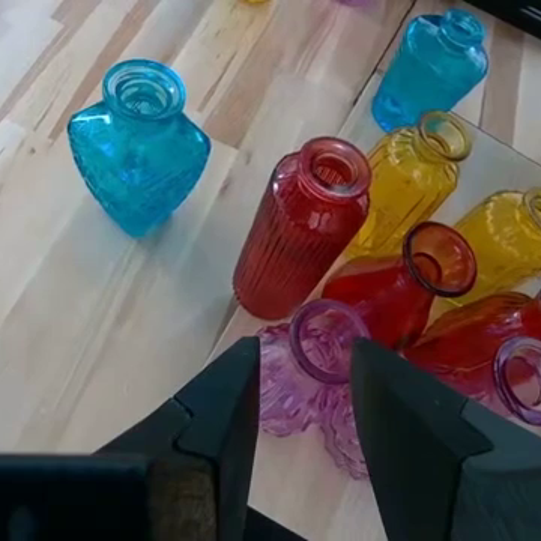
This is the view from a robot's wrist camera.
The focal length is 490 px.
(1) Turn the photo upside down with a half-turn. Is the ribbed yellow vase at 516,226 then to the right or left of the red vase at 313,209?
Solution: Left
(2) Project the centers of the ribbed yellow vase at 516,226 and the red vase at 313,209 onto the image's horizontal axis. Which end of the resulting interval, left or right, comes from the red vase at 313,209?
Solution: Left
